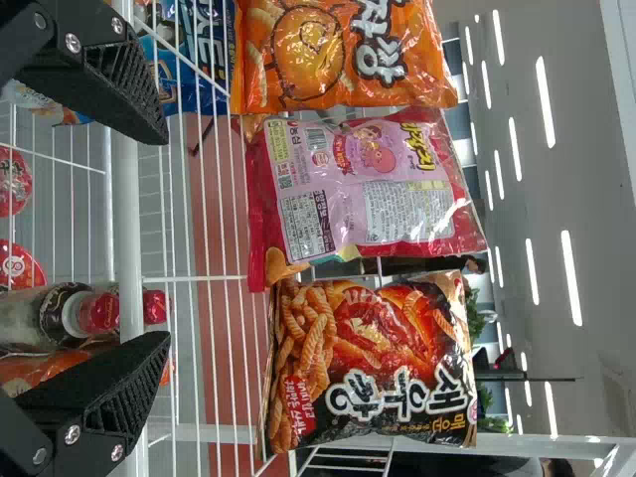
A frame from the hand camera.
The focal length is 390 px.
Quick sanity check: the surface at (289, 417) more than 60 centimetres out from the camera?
No.
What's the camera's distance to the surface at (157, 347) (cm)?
Roughly 14.4 centimetres.
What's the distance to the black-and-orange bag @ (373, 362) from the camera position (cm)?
Roughly 34.7 centimetres from the viewpoint.
